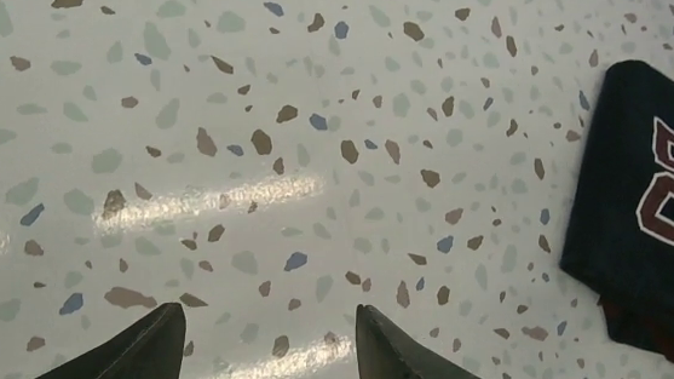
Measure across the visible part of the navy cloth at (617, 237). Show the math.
Actual size ≈ 27.7 cm
Edges: (617, 64), (617, 339)
Apparent size = 339 - 64 = 275 px
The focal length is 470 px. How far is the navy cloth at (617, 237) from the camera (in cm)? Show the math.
Distance from the camera = focal length × actual size / apparent size = 470 × 27.7 / 275 = 47.3 cm
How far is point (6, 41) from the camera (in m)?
0.28
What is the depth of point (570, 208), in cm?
45.3
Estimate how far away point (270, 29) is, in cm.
35.1
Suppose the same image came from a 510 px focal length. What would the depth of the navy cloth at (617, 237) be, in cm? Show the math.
Distance from the camera = focal length × actual size / apparent size = 510 × 27.7 / 275 = 51.4 cm
